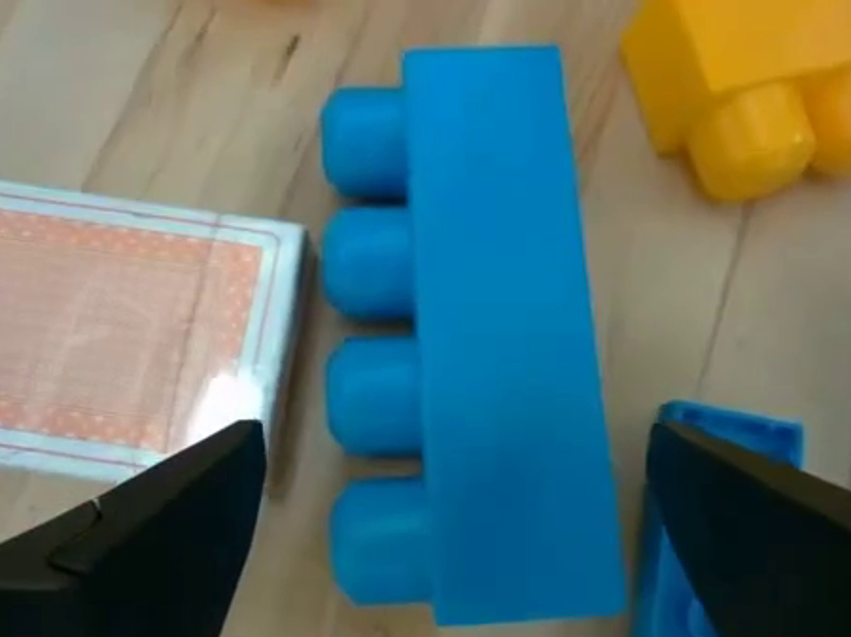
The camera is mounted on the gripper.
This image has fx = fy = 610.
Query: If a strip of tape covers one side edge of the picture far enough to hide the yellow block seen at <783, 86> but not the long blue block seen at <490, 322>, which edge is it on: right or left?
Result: right
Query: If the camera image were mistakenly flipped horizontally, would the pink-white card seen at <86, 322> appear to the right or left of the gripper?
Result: right
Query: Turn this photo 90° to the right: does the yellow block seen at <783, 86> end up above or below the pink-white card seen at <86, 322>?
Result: below
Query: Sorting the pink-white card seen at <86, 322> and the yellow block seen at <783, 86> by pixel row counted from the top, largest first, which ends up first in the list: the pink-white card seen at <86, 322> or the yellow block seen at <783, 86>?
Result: the pink-white card
